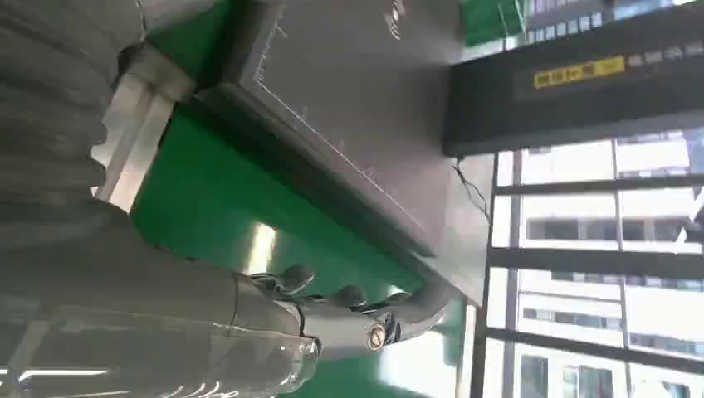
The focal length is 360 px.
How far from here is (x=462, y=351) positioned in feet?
2.500

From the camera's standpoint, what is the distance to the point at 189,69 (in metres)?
0.245

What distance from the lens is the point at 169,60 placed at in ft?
0.781

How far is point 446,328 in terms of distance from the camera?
68.2cm

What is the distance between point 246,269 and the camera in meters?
0.332

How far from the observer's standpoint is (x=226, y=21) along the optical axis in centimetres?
25.7

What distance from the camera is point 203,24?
243 mm

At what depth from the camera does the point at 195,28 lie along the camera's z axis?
0.789 ft

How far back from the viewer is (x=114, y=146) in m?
0.254
